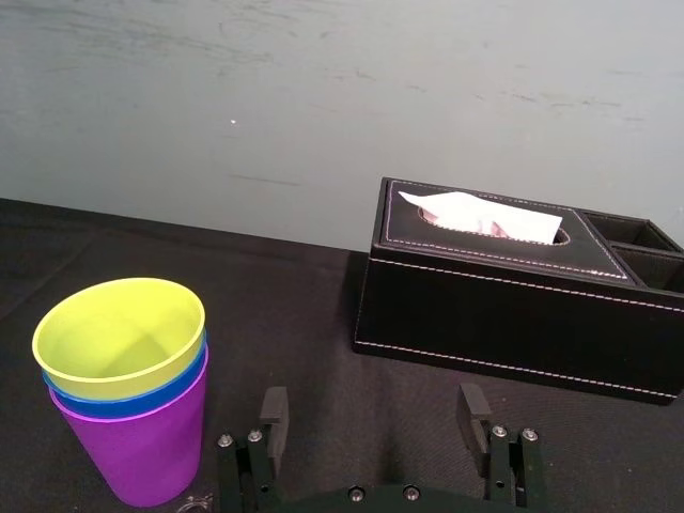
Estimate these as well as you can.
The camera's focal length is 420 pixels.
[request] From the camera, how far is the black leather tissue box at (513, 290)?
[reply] approximately 0.273 meters
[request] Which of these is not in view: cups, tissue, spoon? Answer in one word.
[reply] Spoon
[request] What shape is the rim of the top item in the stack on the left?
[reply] Its rim is round.
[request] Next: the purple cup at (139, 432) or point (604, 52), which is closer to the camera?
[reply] the purple cup at (139, 432)
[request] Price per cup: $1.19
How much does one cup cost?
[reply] One cup costs $1.19.
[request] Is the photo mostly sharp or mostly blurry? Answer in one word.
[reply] Sharp
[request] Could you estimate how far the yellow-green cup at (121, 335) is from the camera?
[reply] approximately 0.205 meters
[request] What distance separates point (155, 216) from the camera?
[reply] approximately 0.756 meters
